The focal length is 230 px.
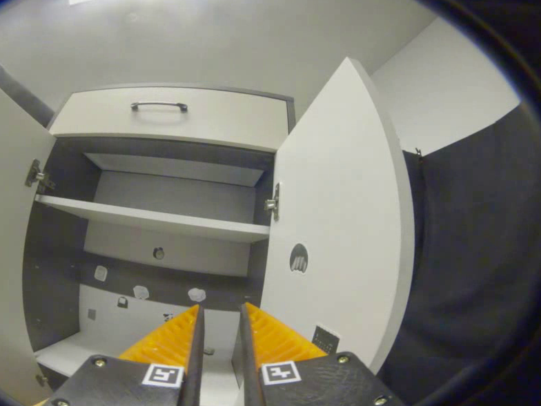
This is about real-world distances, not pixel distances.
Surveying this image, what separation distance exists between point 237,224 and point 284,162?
0.131 metres

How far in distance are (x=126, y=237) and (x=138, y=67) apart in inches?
51.43

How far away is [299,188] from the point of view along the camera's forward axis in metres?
0.259

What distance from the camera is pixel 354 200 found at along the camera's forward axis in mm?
154

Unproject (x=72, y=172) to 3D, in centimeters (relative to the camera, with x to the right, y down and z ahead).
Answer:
(-46.4, -9.5, 36.7)

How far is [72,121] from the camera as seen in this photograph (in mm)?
282

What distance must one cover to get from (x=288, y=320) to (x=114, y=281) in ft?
1.741

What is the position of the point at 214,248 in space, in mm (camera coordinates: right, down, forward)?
(-148, 138, 563)

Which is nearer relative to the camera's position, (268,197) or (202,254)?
(268,197)

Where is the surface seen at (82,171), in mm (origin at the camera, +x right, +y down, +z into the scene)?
(-476, -104, 412)

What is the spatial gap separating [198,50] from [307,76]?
80.9 centimetres

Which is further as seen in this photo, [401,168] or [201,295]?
[201,295]

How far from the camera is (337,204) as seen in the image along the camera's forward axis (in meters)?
0.175

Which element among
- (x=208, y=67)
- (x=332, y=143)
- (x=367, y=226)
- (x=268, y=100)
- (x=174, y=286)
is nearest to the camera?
(x=367, y=226)

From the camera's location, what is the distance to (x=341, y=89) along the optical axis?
17.7 centimetres

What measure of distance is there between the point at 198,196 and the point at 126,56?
4.455 ft

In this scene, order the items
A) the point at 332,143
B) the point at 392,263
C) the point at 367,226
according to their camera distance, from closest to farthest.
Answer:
the point at 392,263 < the point at 367,226 < the point at 332,143

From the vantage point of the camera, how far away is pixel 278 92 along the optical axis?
4.510ft

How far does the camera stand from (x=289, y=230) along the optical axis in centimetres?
26.5

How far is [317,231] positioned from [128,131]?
35.7cm

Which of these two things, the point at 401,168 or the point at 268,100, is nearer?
the point at 401,168

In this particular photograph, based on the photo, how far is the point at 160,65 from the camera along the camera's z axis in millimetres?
1050

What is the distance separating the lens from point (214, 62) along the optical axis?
1.175 m
